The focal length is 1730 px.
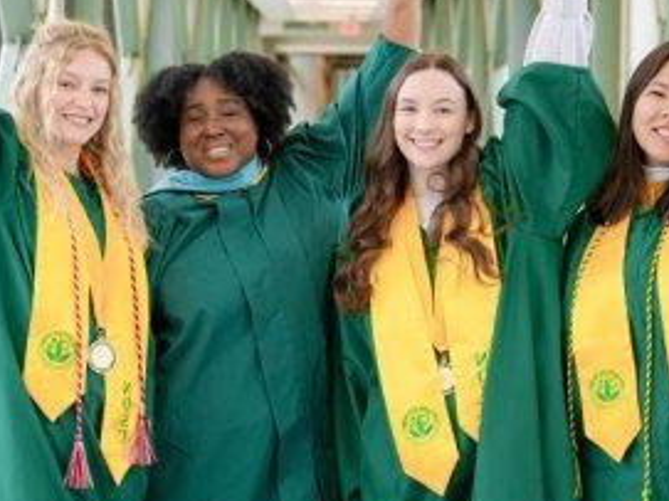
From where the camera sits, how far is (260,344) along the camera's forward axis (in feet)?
9.20

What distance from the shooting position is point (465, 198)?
2773 mm

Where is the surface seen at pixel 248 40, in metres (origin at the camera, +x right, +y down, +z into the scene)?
(-1.01, -2.46, 20.40)

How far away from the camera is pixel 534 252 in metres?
2.71

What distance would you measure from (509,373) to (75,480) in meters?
0.69

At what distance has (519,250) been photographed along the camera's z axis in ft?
8.87

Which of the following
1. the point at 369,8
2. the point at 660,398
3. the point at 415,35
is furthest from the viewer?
the point at 369,8

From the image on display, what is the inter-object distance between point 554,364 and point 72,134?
84cm

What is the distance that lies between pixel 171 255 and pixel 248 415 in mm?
296

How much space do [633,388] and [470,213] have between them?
0.39m

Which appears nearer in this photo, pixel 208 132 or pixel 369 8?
pixel 208 132

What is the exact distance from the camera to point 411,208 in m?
2.81

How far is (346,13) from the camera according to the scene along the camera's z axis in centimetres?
1953

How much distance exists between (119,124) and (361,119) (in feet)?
1.55

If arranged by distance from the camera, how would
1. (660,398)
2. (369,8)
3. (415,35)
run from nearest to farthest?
(660,398), (415,35), (369,8)

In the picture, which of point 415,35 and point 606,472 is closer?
point 606,472

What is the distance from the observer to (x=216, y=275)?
283 cm

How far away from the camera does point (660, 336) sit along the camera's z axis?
2.60m

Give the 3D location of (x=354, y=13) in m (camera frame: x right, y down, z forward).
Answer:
(0.22, -2.66, 19.49)

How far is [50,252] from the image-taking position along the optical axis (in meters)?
2.70

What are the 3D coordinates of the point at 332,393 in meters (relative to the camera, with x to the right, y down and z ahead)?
(0.00, 0.24, 2.88)

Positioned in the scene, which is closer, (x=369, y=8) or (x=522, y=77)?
(x=522, y=77)

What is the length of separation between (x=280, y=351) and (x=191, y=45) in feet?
34.7
